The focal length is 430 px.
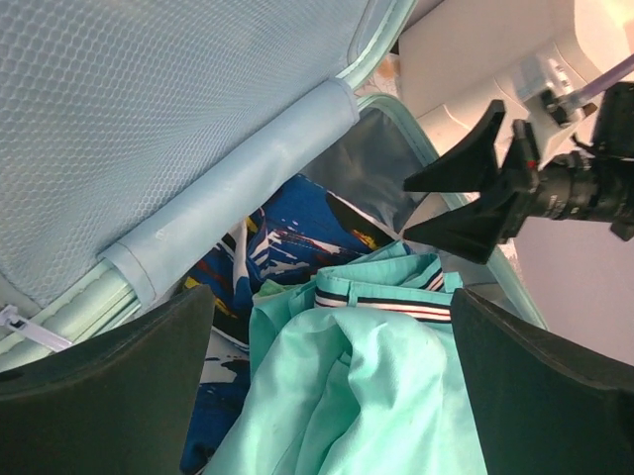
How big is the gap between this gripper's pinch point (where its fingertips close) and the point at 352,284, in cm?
15.9

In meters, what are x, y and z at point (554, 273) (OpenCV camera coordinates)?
(0.449, 0.068, 0.776)

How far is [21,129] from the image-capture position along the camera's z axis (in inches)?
5.60

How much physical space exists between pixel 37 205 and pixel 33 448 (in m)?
0.131

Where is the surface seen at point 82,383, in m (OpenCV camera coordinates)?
(-0.040, 0.025, 0.075)

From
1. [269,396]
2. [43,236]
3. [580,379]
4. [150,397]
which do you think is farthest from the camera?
[269,396]

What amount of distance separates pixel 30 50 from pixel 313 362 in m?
0.223

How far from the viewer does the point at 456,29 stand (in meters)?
0.590

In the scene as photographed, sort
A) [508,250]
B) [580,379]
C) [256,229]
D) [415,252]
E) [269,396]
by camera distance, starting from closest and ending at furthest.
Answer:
[580,379] < [269,396] < [256,229] < [415,252] < [508,250]

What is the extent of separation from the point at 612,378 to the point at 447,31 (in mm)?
639

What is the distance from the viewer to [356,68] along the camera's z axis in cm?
37.9

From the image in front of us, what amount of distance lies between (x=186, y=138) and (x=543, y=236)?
745mm

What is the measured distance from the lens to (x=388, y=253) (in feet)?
1.323

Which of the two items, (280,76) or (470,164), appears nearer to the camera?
(280,76)

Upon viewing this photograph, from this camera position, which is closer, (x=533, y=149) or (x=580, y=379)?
(x=580, y=379)

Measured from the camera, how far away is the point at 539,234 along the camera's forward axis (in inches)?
31.05

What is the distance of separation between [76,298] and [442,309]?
291 mm

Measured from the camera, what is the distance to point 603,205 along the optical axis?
0.337m

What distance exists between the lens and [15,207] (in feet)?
0.524

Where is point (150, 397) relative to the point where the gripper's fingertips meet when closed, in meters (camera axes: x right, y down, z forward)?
(-0.045, 0.017, -0.049)

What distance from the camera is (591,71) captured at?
19.06 inches

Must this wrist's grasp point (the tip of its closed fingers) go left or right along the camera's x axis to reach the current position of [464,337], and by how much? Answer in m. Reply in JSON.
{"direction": "right", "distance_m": 0.040}

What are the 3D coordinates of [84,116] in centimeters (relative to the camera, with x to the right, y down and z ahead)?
(-8.5, -4.4, 16.0)

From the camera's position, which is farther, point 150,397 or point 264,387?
point 264,387

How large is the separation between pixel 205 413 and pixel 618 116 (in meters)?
0.387

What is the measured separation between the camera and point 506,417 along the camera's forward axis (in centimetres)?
9.8

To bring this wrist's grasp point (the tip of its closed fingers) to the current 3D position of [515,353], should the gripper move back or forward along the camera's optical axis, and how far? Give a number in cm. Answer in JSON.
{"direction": "back", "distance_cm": 5.7}
